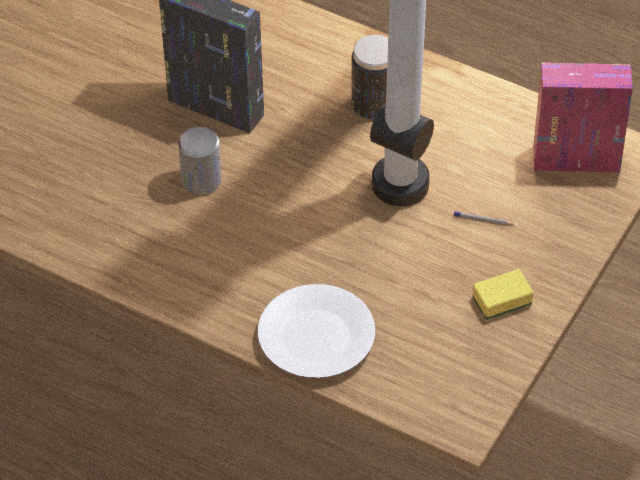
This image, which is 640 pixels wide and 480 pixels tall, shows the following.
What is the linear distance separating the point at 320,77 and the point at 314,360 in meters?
0.676

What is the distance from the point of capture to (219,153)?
152.91 inches

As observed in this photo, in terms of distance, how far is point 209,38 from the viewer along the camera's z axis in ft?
12.748

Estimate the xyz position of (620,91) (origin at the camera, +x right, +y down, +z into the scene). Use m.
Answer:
(0.529, -0.261, 3.792)

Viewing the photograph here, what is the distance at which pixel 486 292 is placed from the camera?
3734 mm

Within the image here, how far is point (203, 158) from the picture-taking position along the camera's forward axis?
3850mm

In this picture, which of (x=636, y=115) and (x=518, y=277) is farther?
(x=636, y=115)

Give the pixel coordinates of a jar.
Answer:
(369, 75)

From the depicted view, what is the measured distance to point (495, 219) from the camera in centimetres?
387.6

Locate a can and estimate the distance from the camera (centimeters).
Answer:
(200, 160), 385.3 centimeters

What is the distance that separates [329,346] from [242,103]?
0.536 metres

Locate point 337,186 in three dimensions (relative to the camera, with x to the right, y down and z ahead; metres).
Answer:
(0.032, -0.098, 3.940)

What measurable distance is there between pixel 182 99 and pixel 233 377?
2.942ft

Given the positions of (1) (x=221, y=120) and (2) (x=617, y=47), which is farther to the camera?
(2) (x=617, y=47)

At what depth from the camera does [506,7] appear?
18.006 feet

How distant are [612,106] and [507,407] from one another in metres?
0.592

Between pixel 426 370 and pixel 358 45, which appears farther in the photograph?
pixel 358 45

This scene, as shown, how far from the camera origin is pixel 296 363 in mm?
3671

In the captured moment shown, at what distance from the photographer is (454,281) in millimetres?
3795
